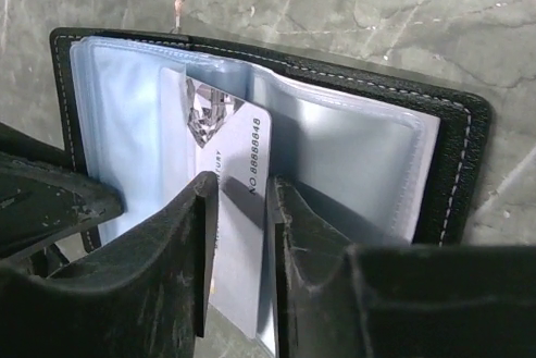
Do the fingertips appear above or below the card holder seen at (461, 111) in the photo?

below

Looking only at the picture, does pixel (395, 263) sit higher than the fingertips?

no

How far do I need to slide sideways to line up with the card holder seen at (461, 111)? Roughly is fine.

2in right

